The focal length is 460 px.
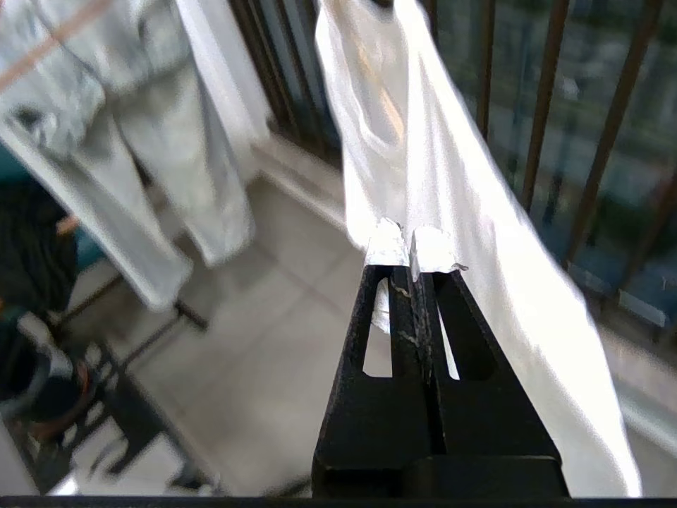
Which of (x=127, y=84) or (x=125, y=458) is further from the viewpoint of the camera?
(x=127, y=84)

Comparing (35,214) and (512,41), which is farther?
(35,214)

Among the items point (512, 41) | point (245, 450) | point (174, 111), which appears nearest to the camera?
point (512, 41)

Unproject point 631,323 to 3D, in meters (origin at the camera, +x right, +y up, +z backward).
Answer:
(0.689, -0.163, -1.031)

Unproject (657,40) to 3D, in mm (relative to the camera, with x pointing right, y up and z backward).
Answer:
(438, 293, -598)

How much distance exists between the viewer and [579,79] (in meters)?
0.744

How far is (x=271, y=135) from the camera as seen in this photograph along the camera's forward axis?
6.224ft

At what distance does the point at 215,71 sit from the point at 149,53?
69.5 centimetres

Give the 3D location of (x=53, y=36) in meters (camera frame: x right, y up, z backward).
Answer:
(-0.499, 0.382, -0.836)

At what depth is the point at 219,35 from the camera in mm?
1565

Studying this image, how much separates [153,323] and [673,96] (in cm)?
176.5

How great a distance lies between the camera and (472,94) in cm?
96.2

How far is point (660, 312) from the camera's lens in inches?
38.15

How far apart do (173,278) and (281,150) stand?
0.739 meters

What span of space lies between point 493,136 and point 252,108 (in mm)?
1082

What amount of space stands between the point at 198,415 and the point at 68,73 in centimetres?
112.5

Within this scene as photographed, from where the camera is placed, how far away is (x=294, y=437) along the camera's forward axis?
1442 mm

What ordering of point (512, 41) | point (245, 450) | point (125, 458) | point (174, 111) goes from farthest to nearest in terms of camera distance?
1. point (245, 450)
2. point (174, 111)
3. point (512, 41)
4. point (125, 458)

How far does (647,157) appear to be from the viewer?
744 mm

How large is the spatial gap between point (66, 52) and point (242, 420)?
44.86 inches

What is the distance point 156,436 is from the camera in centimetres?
54.9

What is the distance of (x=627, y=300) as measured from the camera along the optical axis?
3.330 ft

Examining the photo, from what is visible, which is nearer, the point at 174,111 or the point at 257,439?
the point at 174,111
